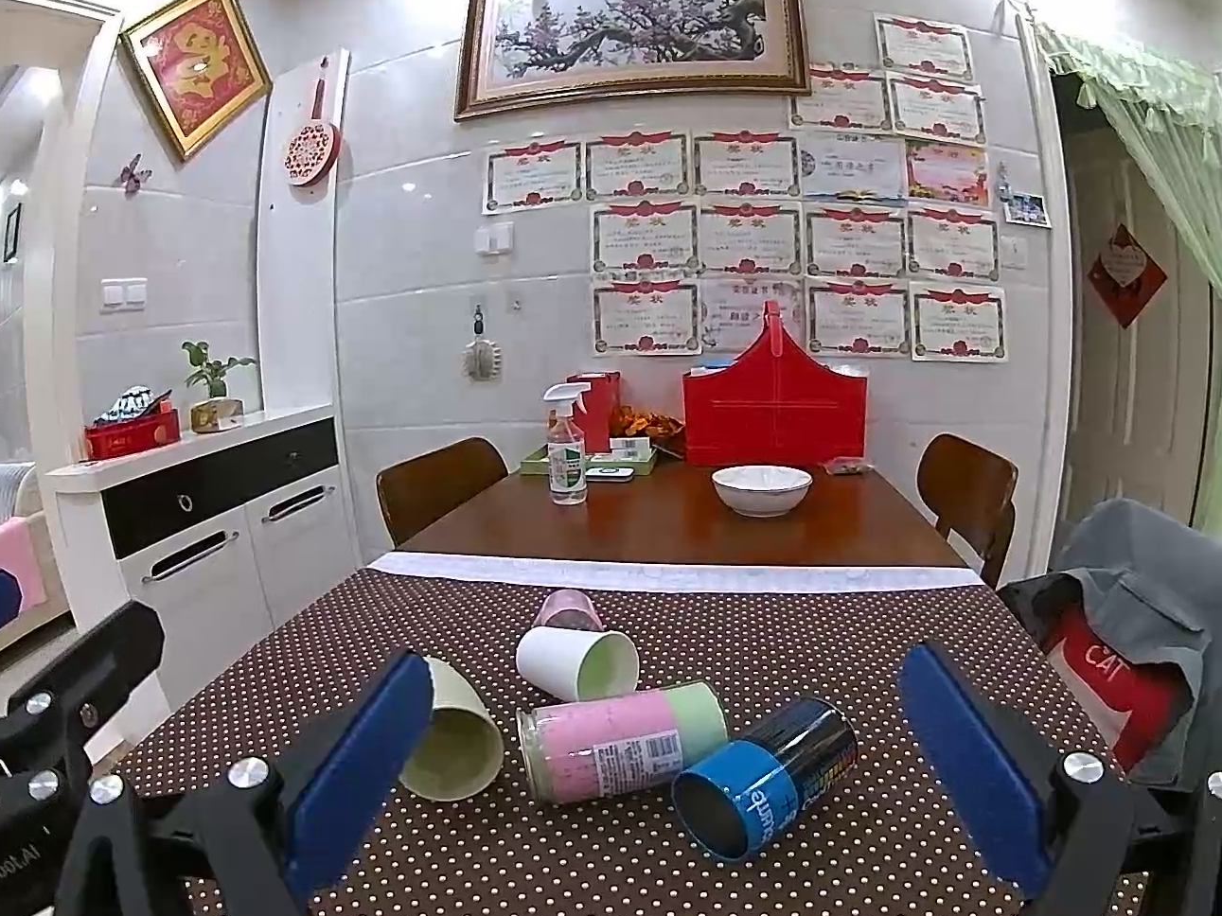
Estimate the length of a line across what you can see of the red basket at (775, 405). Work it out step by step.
Real size: about 41.6 cm
Edge pixels: (683, 383), (866, 385)
Apparent size = sqrt((866 - 683)^2 + (385 - 383)^2) = 183 px
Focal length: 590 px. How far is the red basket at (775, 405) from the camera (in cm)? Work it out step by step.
Depth = focal length * real size / apparent size = 590 * 41.6 / 183 = 134.1 cm
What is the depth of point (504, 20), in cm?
125.5
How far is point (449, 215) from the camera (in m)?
1.445
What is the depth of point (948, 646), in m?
0.522
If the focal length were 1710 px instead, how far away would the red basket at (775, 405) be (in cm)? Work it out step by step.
Depth = focal length * real size / apparent size = 1710 * 41.6 / 183 = 388.7 cm
